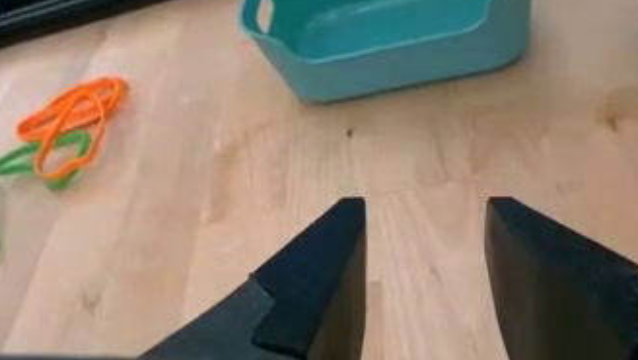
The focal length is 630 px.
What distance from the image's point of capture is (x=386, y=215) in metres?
0.292

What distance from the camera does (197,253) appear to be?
31.8 centimetres

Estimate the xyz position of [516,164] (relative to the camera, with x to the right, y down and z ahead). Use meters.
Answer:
(0.091, -0.007, 0.283)

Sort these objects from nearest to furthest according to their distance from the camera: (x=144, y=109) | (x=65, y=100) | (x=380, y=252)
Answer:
(x=380, y=252) < (x=144, y=109) < (x=65, y=100)

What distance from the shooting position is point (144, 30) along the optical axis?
0.477 m

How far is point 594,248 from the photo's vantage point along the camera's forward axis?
0.082 metres

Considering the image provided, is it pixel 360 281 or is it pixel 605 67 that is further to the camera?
pixel 605 67

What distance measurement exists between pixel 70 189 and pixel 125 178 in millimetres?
37

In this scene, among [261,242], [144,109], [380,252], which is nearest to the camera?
[380,252]

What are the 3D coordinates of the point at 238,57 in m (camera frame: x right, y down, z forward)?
(-0.052, -0.081, 0.413)

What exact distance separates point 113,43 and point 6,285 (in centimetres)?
20.3

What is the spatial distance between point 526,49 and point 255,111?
157mm

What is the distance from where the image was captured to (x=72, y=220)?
0.367 metres

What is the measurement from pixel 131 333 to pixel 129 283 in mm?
29

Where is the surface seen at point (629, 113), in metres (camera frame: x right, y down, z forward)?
(0.143, -0.030, 0.277)

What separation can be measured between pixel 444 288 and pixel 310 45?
190 millimetres

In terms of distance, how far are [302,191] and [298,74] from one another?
0.063 metres

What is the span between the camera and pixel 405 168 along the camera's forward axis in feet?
1.000

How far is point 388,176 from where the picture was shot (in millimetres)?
306

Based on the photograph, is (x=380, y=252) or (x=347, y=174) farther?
(x=347, y=174)

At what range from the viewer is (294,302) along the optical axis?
7.0cm

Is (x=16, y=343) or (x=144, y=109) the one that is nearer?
(x=16, y=343)

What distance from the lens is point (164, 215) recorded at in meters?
0.344
